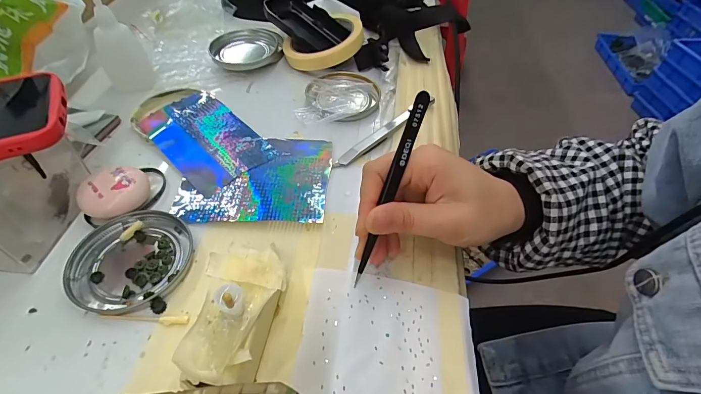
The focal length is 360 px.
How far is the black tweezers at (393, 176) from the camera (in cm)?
23.6
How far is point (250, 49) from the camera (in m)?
0.42
